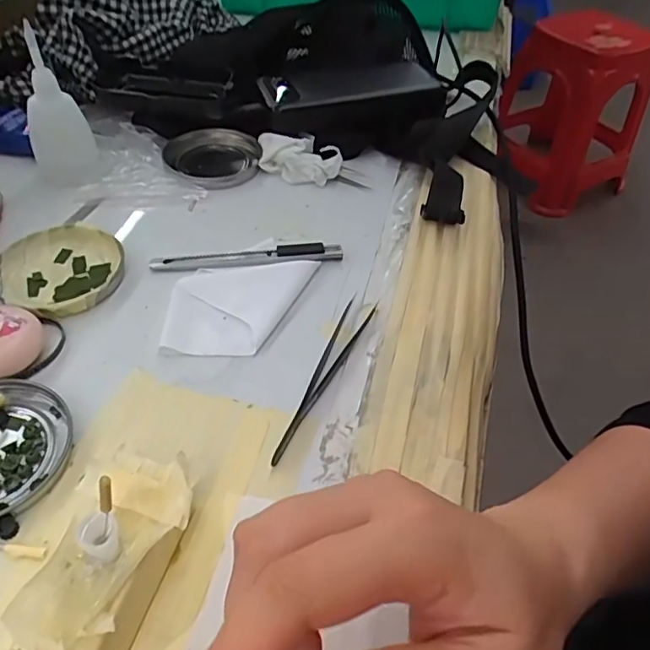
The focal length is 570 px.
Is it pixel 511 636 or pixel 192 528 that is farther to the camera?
pixel 192 528

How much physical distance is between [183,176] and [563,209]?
178.5 cm

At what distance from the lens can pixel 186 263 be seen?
0.376 metres

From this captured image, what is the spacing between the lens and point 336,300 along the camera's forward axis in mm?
361

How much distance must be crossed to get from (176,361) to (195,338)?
18 mm

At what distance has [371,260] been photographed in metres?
0.391

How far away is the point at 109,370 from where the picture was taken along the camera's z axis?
0.319 m

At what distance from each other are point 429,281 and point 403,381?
0.268ft

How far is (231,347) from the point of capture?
13.06 inches

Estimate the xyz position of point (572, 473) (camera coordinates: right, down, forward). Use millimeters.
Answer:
(126, 76, 290)

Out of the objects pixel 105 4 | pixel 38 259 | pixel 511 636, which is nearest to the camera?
pixel 511 636

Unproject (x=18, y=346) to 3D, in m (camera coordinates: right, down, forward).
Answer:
(-0.163, 0.011, 0.304)

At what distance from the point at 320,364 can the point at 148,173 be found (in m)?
0.227

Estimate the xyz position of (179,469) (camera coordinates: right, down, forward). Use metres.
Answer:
(-0.062, 0.061, 0.241)

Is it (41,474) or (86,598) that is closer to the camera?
(86,598)

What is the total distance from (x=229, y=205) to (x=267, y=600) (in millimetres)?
329

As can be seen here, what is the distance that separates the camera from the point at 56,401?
0.970 feet

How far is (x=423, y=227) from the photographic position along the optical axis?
1.317 feet

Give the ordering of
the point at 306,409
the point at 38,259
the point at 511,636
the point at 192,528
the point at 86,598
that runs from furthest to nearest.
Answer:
the point at 38,259 > the point at 306,409 > the point at 192,528 > the point at 86,598 > the point at 511,636

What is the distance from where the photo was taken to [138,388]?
311 millimetres

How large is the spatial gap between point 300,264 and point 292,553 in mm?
242

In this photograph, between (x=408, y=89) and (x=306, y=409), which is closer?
(x=306, y=409)

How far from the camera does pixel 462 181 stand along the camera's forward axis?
1.390ft
